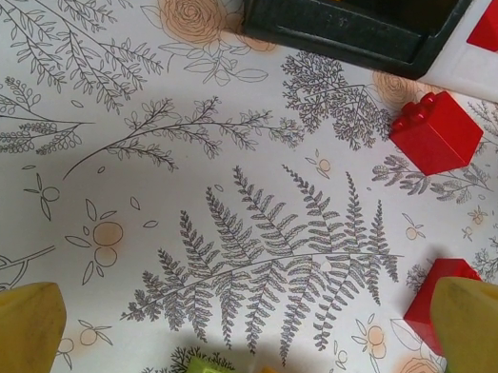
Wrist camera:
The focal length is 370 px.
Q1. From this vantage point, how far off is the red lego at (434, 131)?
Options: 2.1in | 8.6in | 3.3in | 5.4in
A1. 8.6in

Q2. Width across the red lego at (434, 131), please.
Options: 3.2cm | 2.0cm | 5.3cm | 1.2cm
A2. 5.3cm

